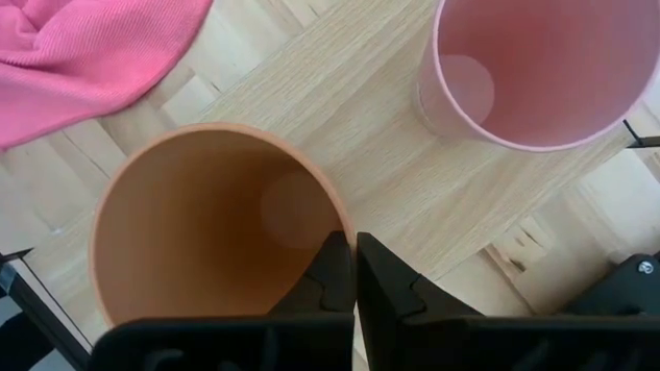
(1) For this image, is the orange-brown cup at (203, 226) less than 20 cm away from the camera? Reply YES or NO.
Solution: YES.
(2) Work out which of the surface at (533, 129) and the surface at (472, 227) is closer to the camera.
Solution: surface at (533, 129)
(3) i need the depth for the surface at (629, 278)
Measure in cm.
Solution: 25.2
